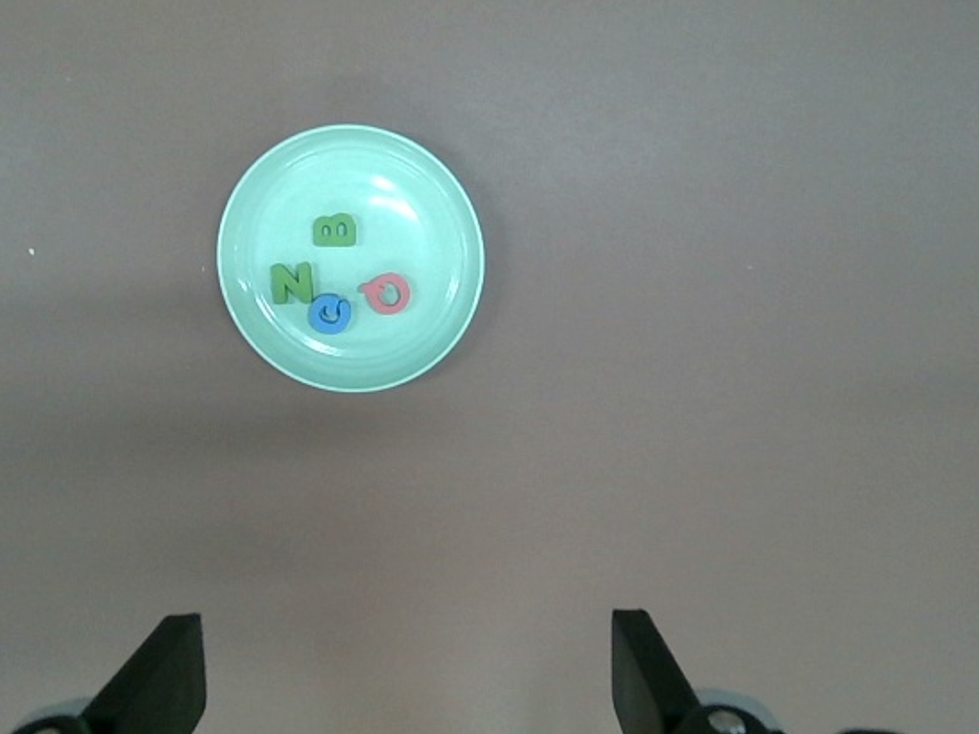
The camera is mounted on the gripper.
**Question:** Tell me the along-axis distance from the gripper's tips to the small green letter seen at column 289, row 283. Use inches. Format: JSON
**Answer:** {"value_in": 15.1}

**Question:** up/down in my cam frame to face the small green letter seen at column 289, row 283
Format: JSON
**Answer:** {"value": "up"}

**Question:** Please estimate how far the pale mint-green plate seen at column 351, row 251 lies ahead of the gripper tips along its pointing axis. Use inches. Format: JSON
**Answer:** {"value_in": 15.1}

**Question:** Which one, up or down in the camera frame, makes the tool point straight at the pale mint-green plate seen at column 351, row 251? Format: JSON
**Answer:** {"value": "up"}

